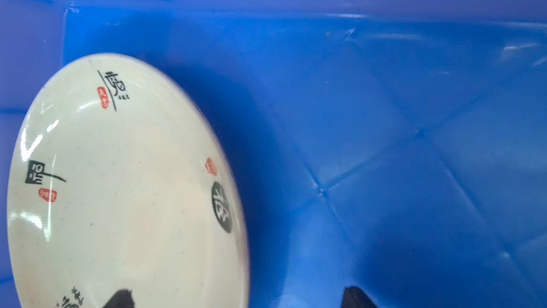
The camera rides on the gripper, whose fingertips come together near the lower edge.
What's the remaining forward stroke to the blue plastic bin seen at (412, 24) in cm? No need to be exact.
The blue plastic bin is 4 centimetres ahead.
In the wrist cam view, is the blue plastic bin up or down from where the gripper points, and by how much in cm? No need to be exact.
7 centimetres up in the tool frame.
How far must you still advance to be level with the ink-blotched plate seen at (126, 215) in cm? No need to be exact.
6 centimetres from the fingertips.
Figure out whether the blue plastic bin lies left or right of the hand.
right
